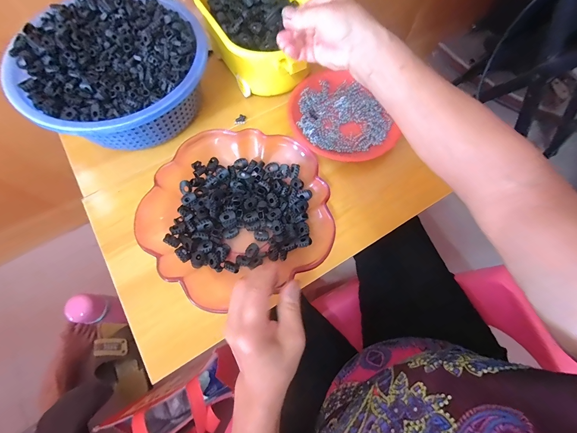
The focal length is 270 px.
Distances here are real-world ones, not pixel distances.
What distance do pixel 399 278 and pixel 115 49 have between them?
2.026 feet

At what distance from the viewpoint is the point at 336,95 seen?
19.41 inches

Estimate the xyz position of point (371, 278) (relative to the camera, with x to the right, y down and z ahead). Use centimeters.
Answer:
(16.9, 12.6, 54.2)

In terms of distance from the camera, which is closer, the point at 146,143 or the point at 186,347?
the point at 186,347

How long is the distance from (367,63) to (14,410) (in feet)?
4.019

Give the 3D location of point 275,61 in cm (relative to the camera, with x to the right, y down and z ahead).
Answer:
(-1.9, -23.5, 40.3)

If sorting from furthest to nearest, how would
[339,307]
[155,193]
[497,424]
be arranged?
[339,307]
[155,193]
[497,424]

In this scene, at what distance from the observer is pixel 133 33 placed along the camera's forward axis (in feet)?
1.323

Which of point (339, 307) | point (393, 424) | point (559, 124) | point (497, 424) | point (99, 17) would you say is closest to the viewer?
point (497, 424)

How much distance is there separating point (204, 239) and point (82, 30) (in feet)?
1.190

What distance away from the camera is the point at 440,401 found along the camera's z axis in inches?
8.47

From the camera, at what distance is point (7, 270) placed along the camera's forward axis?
0.888 metres

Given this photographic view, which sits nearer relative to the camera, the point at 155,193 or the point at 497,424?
the point at 497,424

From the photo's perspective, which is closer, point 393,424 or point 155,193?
point 393,424

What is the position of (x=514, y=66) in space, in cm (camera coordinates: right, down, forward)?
(82.6, -54.7, 97.3)

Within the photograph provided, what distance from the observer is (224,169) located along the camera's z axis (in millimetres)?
408

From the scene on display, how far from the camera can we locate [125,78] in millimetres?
392

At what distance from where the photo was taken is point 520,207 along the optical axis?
0.241m

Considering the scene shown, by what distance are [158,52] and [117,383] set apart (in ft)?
2.570

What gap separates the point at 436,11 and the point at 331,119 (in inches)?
45.07

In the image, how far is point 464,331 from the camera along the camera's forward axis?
0.463 meters

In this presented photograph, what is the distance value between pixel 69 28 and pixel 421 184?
56.8 centimetres

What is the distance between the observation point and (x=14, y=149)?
61.1 cm
